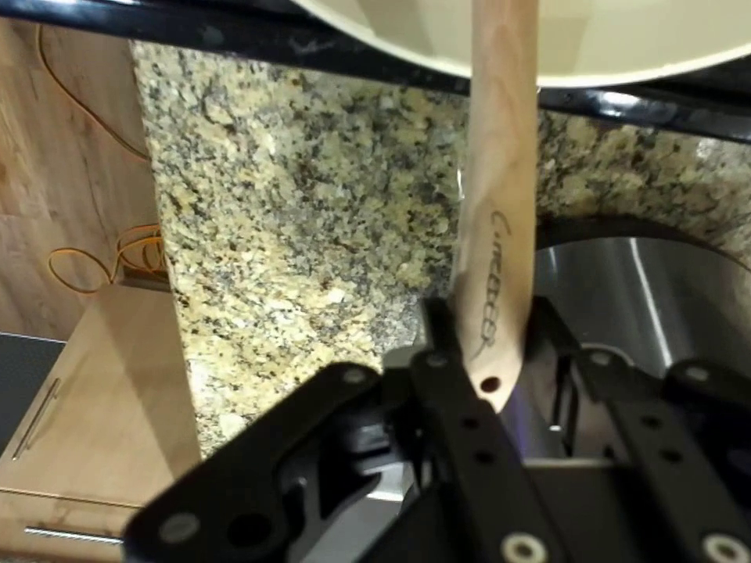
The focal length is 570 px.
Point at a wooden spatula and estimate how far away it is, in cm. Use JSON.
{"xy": [492, 272], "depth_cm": 15.9}
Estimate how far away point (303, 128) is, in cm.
34.4
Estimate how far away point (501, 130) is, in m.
0.16
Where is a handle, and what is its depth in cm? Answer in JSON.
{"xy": [50, 396], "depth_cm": 134.5}
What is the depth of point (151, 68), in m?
0.32
